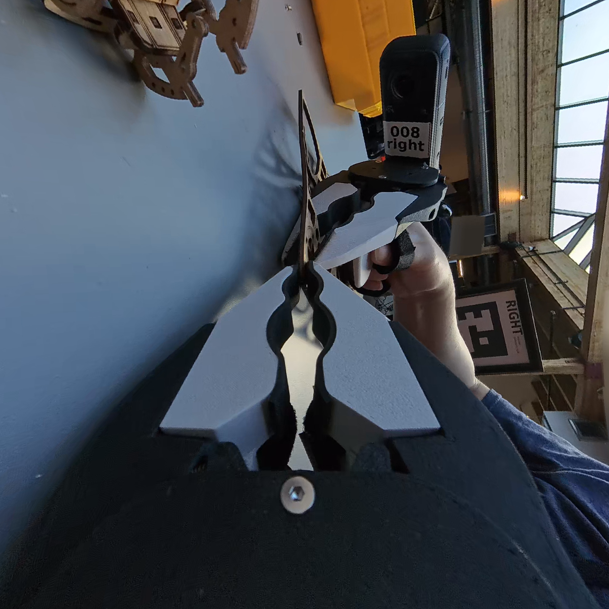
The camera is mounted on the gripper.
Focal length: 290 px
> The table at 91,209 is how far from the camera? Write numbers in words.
Eight centimetres.
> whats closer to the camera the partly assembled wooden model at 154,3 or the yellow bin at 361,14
The partly assembled wooden model.
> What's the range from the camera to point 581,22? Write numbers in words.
Four hundred fifty-one centimetres.
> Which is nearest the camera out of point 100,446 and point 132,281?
Point 100,446.
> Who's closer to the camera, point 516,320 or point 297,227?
Point 297,227.
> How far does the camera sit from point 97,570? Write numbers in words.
Four centimetres.
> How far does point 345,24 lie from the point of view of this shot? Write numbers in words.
Thirty-one centimetres.
